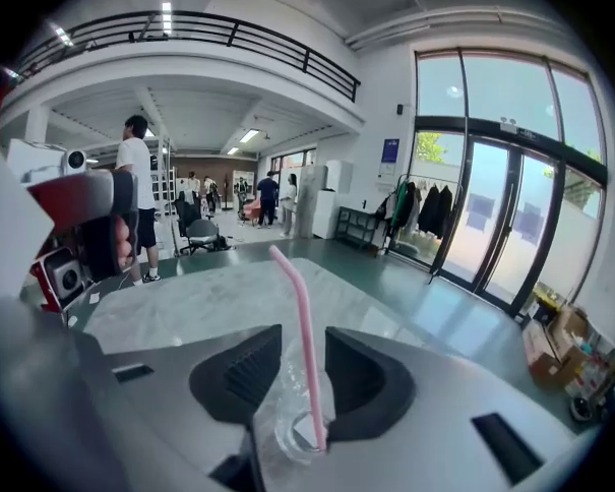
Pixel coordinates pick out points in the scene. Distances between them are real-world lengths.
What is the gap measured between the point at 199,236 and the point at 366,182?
3.14 metres

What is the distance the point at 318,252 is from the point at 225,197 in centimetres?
553.9

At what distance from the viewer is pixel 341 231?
336.9 cm

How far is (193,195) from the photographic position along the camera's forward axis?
2363 mm

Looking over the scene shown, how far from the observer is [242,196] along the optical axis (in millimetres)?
5648

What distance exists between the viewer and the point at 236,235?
351.7cm

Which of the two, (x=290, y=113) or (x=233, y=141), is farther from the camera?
(x=233, y=141)

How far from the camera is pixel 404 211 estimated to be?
2.11 m

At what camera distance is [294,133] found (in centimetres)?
368.5

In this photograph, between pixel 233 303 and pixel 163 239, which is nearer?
pixel 233 303

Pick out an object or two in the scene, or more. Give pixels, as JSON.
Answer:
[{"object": "clear plastic cup", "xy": [293, 422]}, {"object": "pink bent straw", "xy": [304, 335]}]

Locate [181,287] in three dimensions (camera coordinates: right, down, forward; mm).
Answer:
(-551, 177, 543)

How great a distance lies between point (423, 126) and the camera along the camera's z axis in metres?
1.90

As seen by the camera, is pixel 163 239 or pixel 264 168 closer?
pixel 163 239

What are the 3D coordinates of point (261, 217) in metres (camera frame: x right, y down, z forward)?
(-1.297, -0.829, 4.225)

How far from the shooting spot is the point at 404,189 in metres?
2.06

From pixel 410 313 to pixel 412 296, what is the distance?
366mm

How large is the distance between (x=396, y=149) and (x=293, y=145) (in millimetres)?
3158
